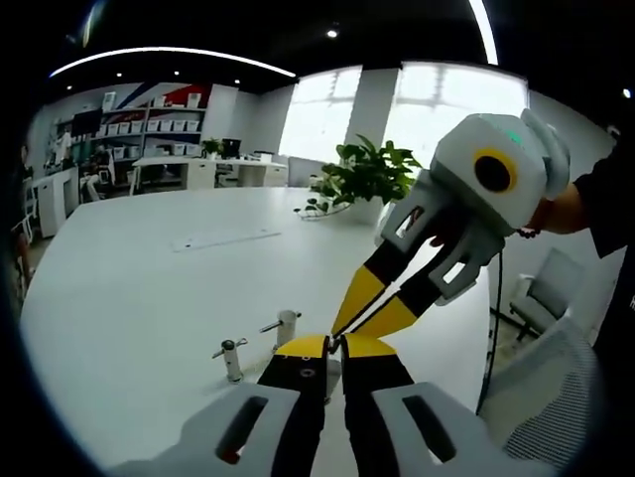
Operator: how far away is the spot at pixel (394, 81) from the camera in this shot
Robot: 225.2 cm
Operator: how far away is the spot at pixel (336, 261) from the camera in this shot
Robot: 49.9 cm
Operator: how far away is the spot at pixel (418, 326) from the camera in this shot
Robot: 33.0 cm
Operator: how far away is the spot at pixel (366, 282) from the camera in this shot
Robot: 12.8 cm
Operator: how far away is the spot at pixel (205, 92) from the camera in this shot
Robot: 356.8 cm
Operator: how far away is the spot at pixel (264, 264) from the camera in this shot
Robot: 41.4 cm
